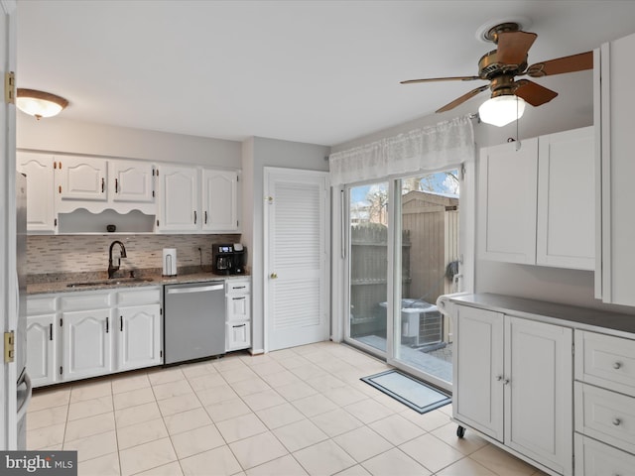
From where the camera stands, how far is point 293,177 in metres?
4.27

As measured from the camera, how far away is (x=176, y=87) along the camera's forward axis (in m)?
2.68

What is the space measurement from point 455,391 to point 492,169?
1.56m

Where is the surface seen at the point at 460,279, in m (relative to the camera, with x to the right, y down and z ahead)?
(1.20, 0.34, 2.99)

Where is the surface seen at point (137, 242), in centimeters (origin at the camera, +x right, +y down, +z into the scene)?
(-201, 5, 399)

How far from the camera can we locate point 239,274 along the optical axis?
4102mm

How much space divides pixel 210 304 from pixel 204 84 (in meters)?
2.23

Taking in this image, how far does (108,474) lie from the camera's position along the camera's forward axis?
209 centimetres

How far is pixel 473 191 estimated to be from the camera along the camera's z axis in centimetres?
289

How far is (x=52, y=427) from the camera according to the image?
259 cm

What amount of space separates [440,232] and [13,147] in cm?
302

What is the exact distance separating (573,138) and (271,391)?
2924 millimetres

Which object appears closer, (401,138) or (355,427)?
(355,427)

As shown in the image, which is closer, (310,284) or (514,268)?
(514,268)

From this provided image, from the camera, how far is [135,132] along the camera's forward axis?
12.3 ft

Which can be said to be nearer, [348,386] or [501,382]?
[501,382]

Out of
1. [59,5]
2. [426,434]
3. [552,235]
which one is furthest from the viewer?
[426,434]

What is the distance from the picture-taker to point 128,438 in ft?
8.07

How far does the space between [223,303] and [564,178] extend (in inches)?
128

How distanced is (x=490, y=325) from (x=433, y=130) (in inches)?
67.8

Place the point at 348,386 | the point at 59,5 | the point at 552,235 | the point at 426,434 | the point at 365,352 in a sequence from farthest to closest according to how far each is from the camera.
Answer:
the point at 365,352 → the point at 348,386 → the point at 426,434 → the point at 552,235 → the point at 59,5

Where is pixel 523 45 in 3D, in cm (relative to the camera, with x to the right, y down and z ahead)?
(89, -83, 154)

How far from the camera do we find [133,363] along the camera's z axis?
3504mm
